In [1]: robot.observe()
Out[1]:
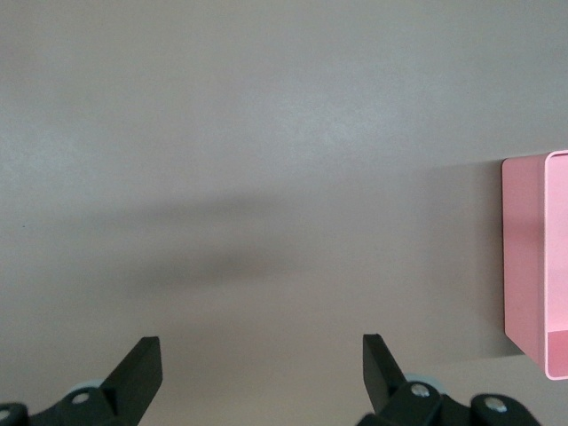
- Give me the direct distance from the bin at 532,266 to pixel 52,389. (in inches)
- approx. 30.7 inches
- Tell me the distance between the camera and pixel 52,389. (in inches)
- approx. 22.6 inches
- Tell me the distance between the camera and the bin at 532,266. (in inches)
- approx. 18.9 inches
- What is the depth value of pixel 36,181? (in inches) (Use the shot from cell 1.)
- approx. 20.5 inches
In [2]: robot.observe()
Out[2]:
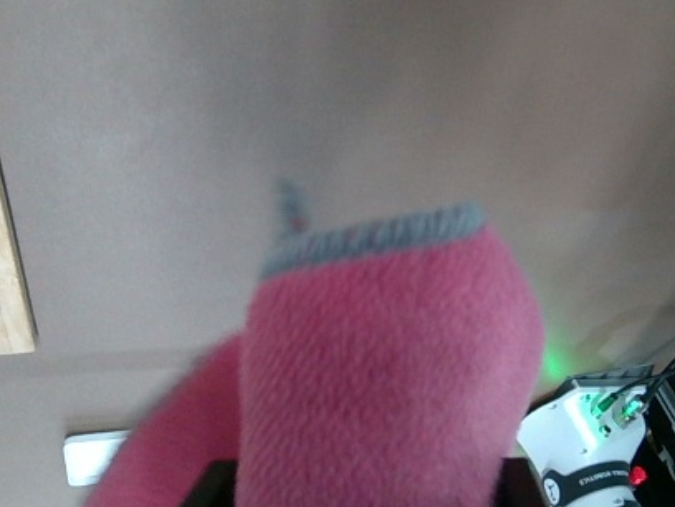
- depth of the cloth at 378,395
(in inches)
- approx. 4.9 inches
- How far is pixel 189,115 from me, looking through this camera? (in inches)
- approx. 18.6 inches
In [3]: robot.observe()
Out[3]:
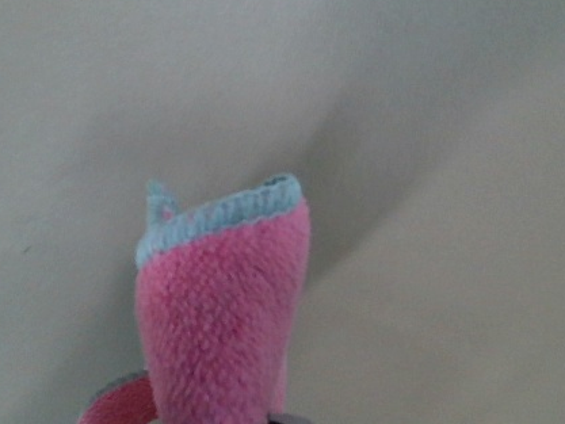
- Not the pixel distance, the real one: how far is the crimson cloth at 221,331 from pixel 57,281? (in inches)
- approx. 7.8 inches
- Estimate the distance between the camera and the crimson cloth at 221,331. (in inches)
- approx. 4.4 inches
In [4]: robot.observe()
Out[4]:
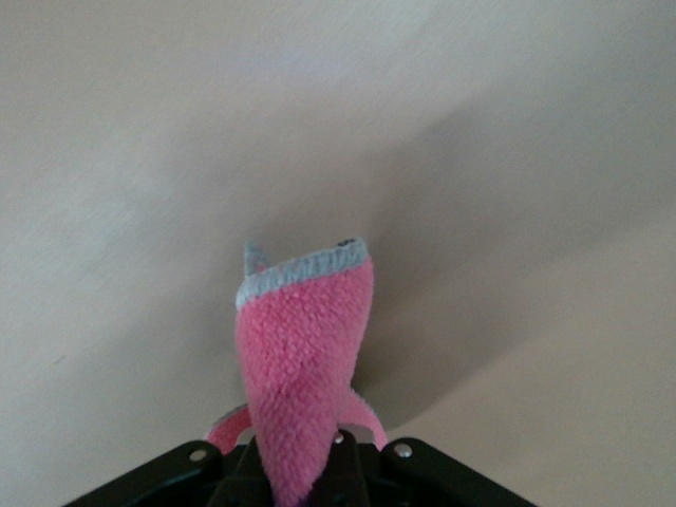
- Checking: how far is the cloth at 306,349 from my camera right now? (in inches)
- approx. 4.4 inches
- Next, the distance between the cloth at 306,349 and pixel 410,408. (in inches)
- approx. 5.6 inches
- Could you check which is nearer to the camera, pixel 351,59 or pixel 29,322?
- pixel 351,59
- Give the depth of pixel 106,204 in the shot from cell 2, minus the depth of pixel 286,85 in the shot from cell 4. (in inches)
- 13.7 inches
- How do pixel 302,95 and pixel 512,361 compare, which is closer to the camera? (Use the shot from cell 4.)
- pixel 302,95
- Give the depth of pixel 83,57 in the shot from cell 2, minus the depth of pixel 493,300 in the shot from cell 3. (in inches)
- 5.0 inches
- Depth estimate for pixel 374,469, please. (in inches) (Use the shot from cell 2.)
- approx. 4.9 inches
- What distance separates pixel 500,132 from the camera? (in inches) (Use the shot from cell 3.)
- approx. 10.6 inches
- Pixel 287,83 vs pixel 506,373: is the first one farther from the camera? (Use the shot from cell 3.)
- nope
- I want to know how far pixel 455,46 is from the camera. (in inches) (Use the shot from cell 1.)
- approx. 19.8 inches
